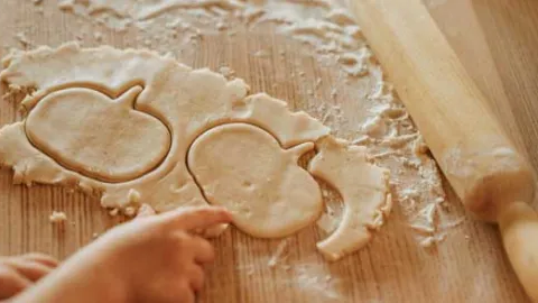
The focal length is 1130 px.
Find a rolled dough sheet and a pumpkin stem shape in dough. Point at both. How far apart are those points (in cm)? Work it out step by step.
Rolled dough sheet: at (159, 154), depth ≈ 69.6 cm
Pumpkin stem shape in dough: at (98, 134), depth ≈ 70.4 cm
Gap across the image ≈ 4.1 cm
Depth gap = 70.4 - 69.6 = 0.8 cm
Total distance = √(gap across the image² + depth gap²) = √(4.1² + 0.8²) = 4.2 cm
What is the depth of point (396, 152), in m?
0.72
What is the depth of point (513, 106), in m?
0.75
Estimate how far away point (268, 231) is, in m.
0.67
